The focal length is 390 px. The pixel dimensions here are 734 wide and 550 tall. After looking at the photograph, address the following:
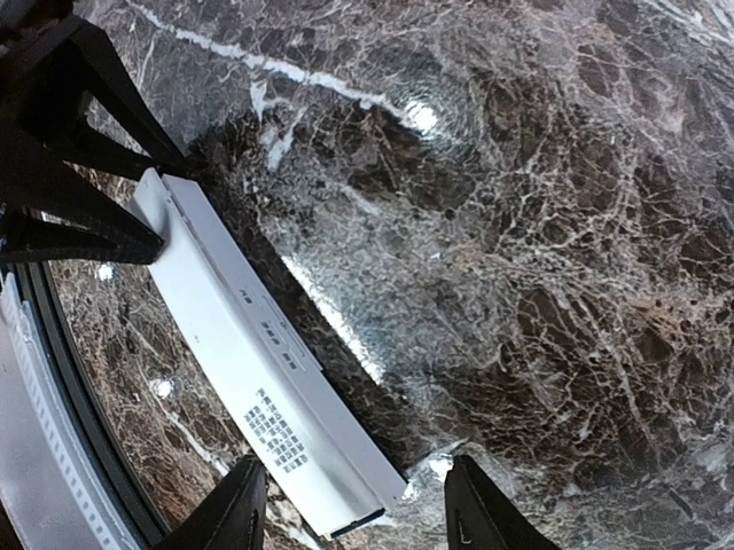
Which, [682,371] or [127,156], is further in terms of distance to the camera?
[127,156]

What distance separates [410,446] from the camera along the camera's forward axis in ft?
0.409

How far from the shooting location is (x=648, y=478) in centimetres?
9.1

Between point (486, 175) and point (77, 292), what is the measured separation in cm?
24.9

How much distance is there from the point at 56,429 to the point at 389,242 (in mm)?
303

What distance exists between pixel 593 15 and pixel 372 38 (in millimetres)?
82

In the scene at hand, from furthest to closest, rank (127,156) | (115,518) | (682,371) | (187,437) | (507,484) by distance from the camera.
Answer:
(115,518) > (187,437) > (127,156) > (507,484) > (682,371)

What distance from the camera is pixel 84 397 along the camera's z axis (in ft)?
0.707

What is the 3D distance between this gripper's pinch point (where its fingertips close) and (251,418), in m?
0.042

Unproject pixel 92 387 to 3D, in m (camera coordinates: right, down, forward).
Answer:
(-0.172, 0.073, 0.209)

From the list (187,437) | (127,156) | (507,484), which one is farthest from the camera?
(187,437)

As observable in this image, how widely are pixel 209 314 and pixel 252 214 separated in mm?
46

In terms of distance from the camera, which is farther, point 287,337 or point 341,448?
point 287,337

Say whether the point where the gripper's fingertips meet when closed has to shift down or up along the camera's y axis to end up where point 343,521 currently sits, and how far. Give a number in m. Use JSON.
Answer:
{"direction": "down", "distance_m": 0.023}

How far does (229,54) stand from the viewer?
6.28 inches

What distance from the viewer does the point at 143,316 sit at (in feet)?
0.595

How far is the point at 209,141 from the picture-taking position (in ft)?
0.533

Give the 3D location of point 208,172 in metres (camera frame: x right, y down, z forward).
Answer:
(-0.066, -0.046, 0.162)

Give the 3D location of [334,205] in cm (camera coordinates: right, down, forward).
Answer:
(-0.8, -2.5, 13.6)

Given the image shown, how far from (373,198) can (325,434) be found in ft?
0.254

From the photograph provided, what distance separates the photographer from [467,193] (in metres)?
0.117

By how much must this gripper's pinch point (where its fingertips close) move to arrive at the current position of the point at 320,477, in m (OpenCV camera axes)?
(-0.011, 0.009, 0.014)

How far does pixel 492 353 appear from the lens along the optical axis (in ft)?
0.375

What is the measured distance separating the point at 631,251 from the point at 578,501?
0.082m

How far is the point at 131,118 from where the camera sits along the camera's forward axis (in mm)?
129

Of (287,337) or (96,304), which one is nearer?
(287,337)

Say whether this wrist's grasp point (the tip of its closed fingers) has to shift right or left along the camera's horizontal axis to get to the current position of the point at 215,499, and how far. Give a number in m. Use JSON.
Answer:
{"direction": "left", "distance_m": 0.030}
